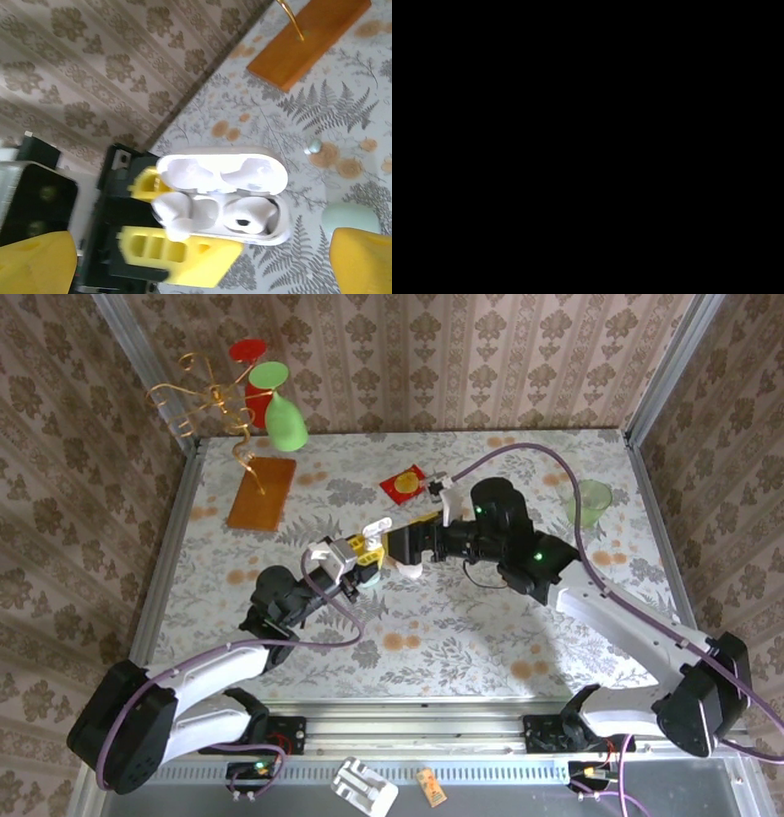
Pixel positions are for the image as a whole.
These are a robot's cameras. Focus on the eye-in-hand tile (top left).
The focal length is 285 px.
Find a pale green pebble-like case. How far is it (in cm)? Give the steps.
Position in the image: (350, 220)
Edge pixels: (322, 223), (376, 215)
Apparent span = √((376 − 322)² + (223 − 215)²) = 55 px
Real span ≈ 5.7 cm
Distance from the camera = focal length × real span ÷ apparent span = 285 × 5.7 ÷ 55 = 29.5 cm
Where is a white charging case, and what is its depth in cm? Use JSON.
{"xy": [221, 193], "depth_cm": 13.2}
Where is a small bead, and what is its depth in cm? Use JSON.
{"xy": [314, 147], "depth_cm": 40.2}
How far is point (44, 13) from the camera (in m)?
0.540
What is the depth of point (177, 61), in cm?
71.2
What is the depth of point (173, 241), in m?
0.144
